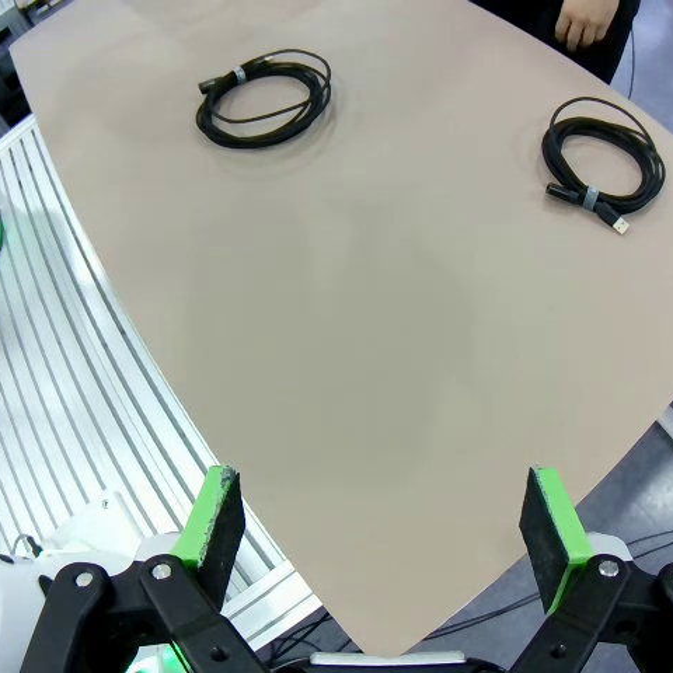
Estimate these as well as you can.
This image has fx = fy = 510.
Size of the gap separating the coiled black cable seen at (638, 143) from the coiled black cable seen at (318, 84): 23.4 centimetres
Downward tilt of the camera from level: 66 degrees
